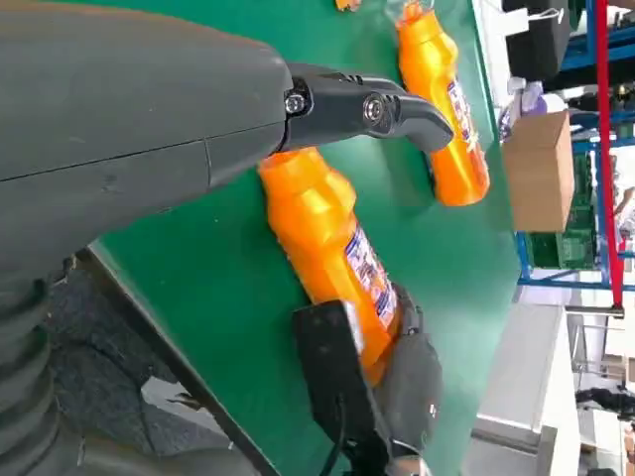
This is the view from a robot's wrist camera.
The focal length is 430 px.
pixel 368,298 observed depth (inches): 14.4
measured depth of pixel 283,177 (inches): 12.7
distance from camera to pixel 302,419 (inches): 15.7
